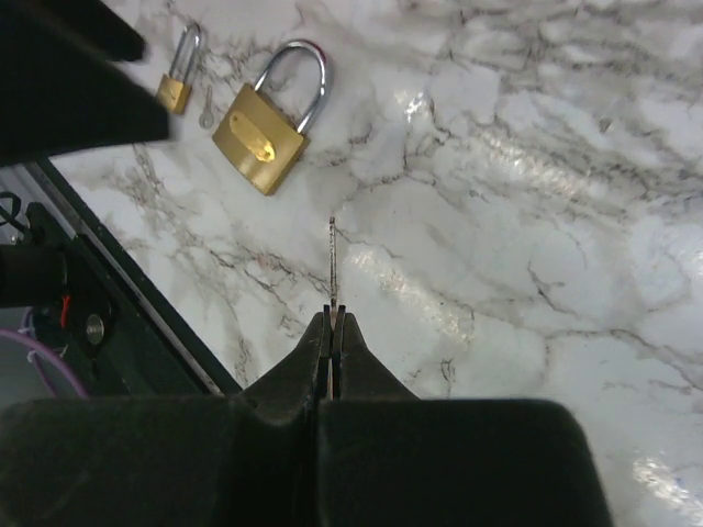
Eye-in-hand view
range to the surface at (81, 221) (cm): 45
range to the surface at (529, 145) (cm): 23
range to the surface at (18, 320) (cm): 52
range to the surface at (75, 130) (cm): 15
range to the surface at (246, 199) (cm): 33
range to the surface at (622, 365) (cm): 21
